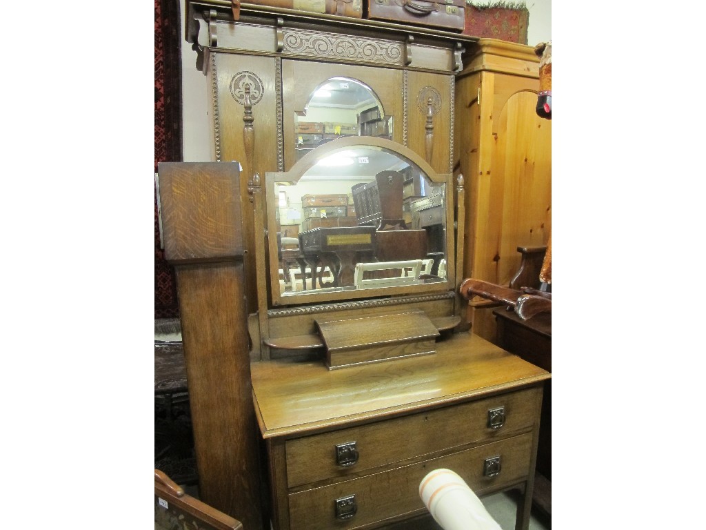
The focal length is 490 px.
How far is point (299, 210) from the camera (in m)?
1.754
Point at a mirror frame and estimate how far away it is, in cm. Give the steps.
Position in the image: (353, 293)
Edges: (267, 226), (453, 221)
Apparent span = sqrt((453 - 267)^2 + (226 - 221)^2) = 186 px
Physical span: about 68.5 cm
Depth = focal length * physical span / apparent span = 490 * 68.5 / 186 = 180.5 cm
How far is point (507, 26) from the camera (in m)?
2.557
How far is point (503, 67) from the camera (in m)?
2.075
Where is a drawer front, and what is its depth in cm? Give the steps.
Position in the image: (412, 437)
Edges: (287, 466), (537, 405)
Apparent span = sqrt((537 - 287)^2 + (466 - 405)^2) = 257 px
Physical span: about 78.5 cm
Depth = focal length * physical span / apparent span = 490 * 78.5 / 257 = 149.7 cm
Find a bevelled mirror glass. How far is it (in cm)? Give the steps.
Position in the image: (358, 223)
Edges: (270, 237), (451, 212)
Apparent span = sqrt((451 - 270)^2 + (237 - 212)^2) = 183 px
Physical span: about 68.4 cm
Depth = focal length * physical span / apparent span = 490 * 68.4 / 183 = 183.1 cm
